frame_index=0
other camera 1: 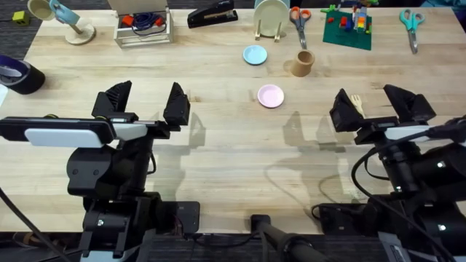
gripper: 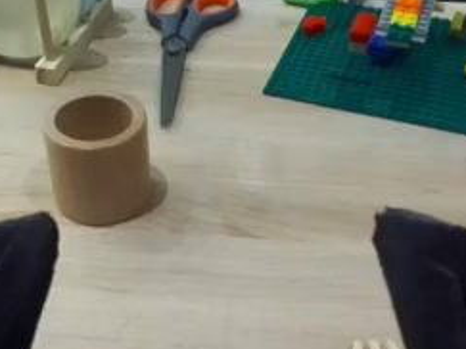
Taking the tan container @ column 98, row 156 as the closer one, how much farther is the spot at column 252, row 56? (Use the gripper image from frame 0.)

17.9 cm, approximately.

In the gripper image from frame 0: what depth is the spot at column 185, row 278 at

Its depth is about 37.6 cm.

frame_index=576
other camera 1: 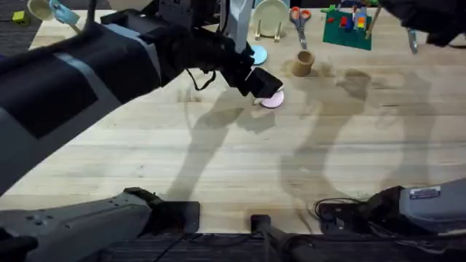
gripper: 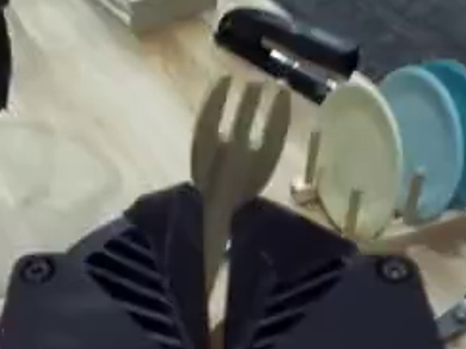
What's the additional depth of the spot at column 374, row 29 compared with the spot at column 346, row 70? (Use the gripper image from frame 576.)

Estimated 152.9 cm.

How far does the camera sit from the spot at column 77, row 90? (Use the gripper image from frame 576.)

About 69.8 cm from the camera.

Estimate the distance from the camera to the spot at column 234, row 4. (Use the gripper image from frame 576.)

About 80.8 cm from the camera.

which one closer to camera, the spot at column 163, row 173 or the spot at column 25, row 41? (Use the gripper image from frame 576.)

The spot at column 163, row 173 is nearer.

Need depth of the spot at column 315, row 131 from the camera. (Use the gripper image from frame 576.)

About 54.1 cm from the camera.

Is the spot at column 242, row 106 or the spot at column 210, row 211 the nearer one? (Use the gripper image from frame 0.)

Closer: the spot at column 210, row 211

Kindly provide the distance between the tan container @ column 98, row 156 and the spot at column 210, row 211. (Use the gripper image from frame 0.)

Looks like 7.9 cm.

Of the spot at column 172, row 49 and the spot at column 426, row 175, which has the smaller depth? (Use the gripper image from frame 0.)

The spot at column 426, row 175 is closer to the camera.

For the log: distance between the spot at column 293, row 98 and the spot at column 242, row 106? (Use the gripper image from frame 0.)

3.8 cm

